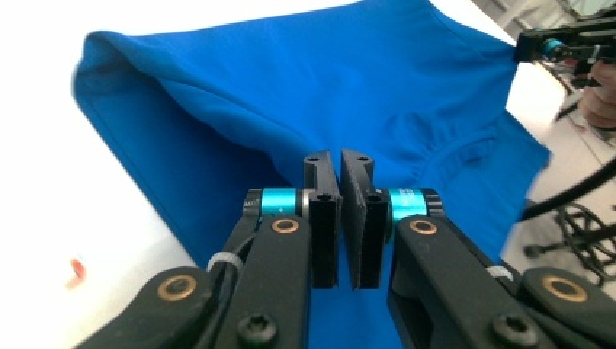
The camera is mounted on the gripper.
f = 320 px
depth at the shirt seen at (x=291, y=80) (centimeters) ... 23.0
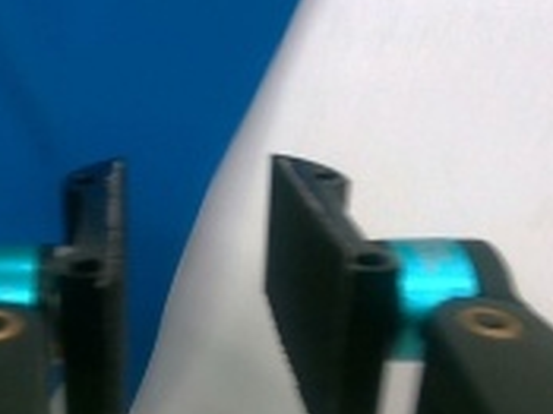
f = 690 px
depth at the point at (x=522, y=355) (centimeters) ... 7.2
